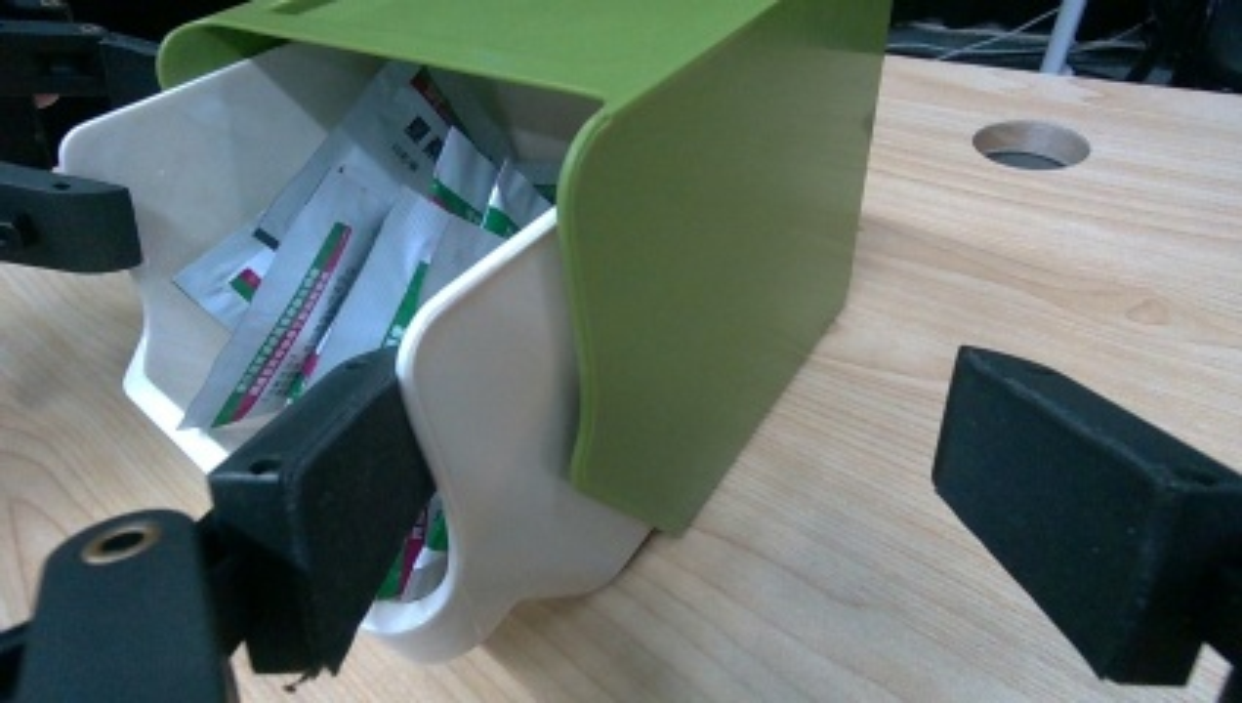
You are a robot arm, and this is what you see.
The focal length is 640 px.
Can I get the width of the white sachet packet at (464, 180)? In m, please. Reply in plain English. The real-world width of the white sachet packet at (464, 180) is close to 0.015 m.
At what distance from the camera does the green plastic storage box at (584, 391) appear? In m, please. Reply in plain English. From the viewpoint of this photo, the green plastic storage box at (584, 391) is 0.115 m away.
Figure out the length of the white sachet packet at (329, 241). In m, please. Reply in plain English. The span of the white sachet packet at (329, 241) along its longest direction is 0.068 m.
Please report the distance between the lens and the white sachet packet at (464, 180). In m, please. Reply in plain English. The camera is separated from the white sachet packet at (464, 180) by 0.162 m.
